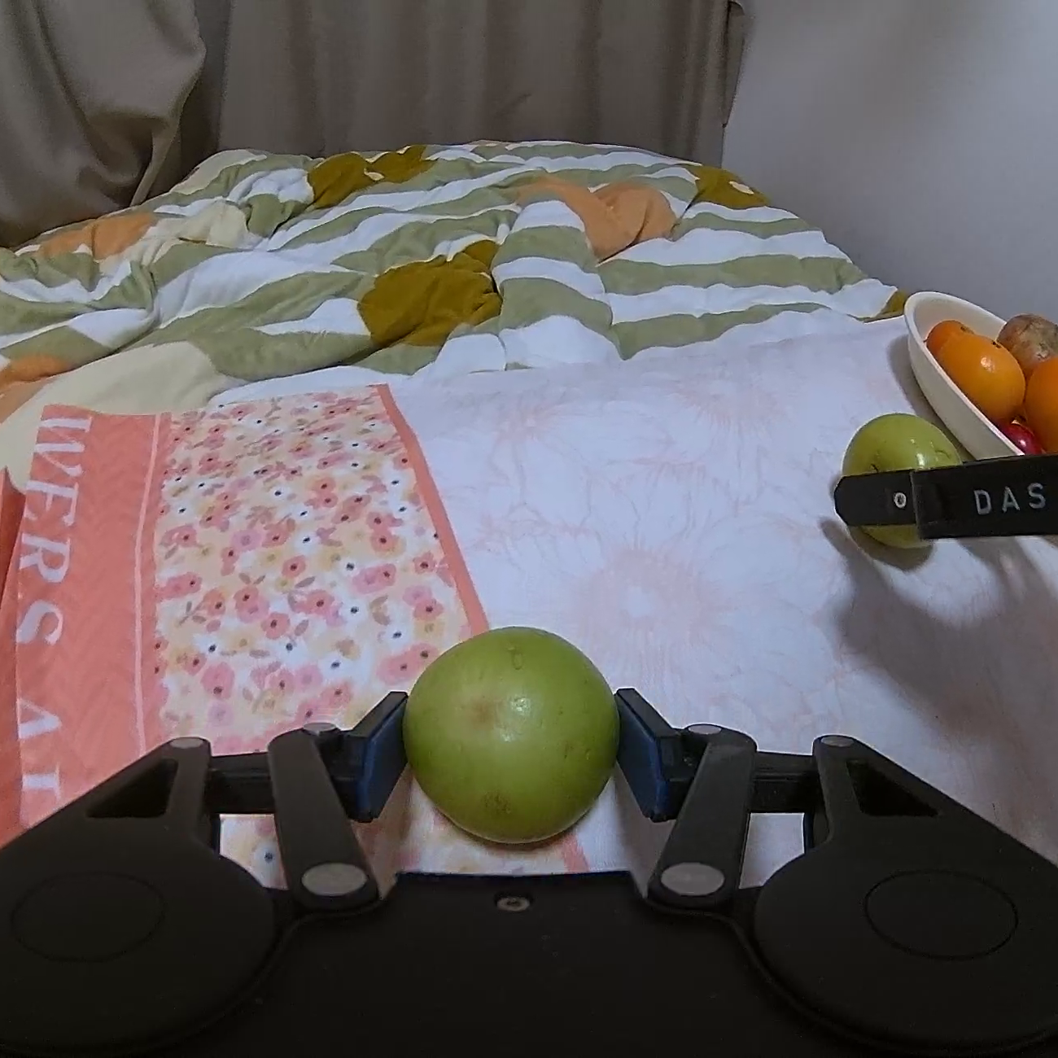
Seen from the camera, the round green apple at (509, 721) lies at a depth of 12 cm.
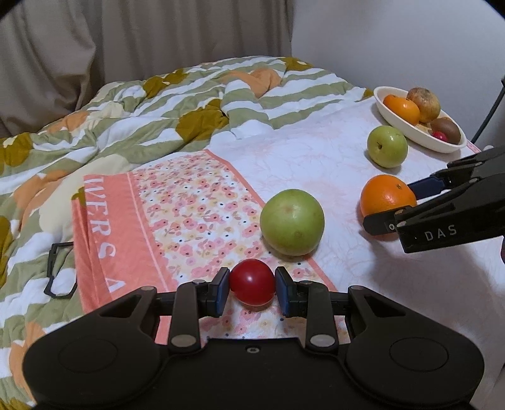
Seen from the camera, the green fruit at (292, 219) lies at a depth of 17 cm.
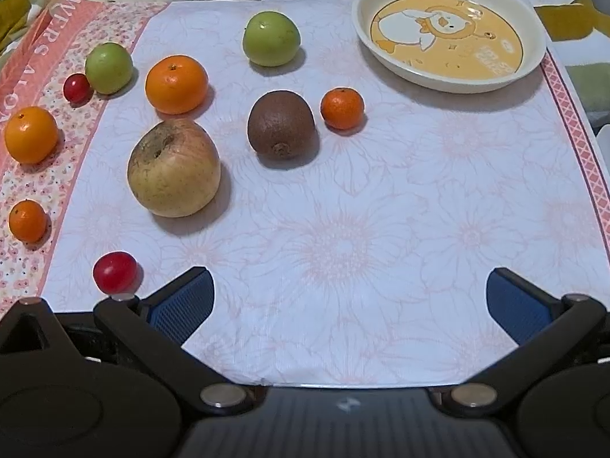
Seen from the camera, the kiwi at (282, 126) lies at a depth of 32 cm.
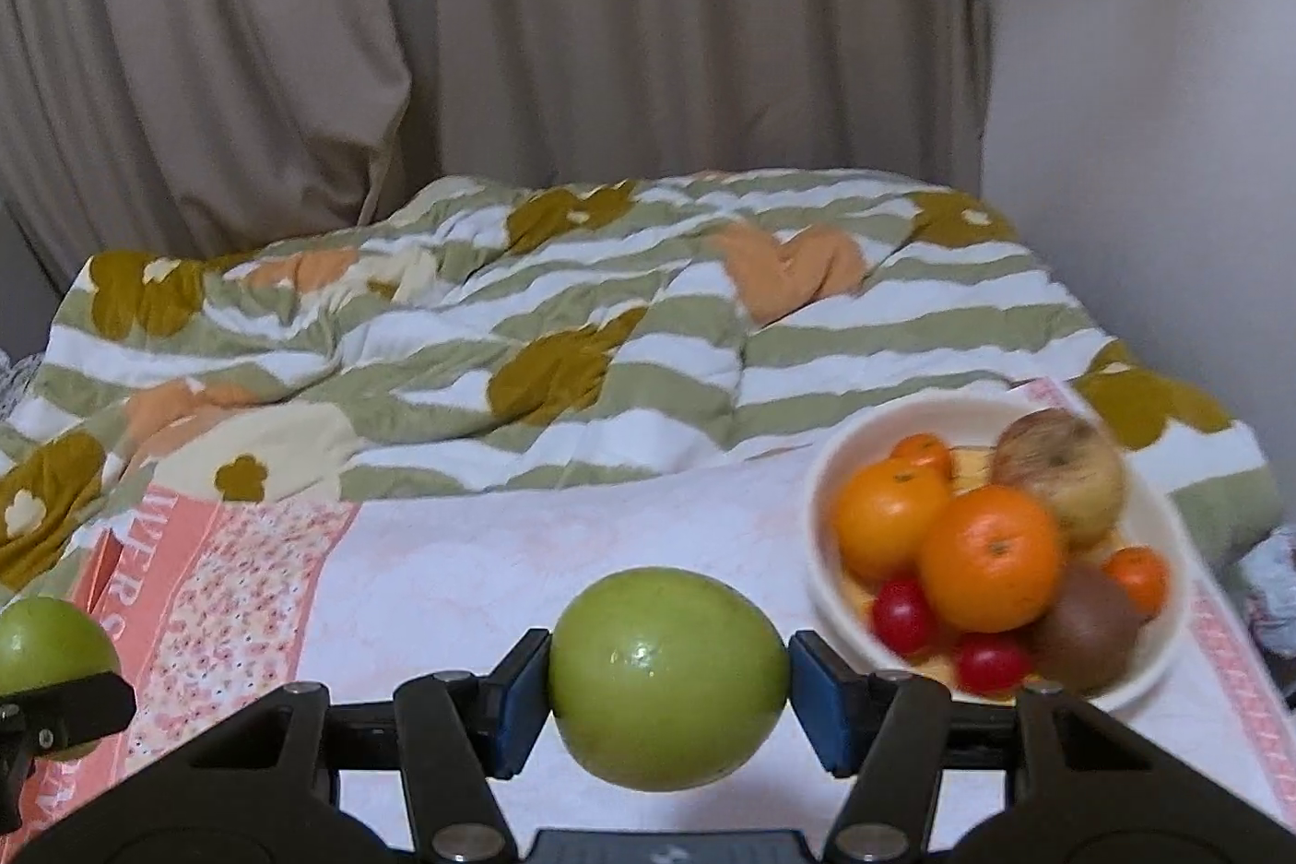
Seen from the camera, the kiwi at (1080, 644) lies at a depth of 24 cm.
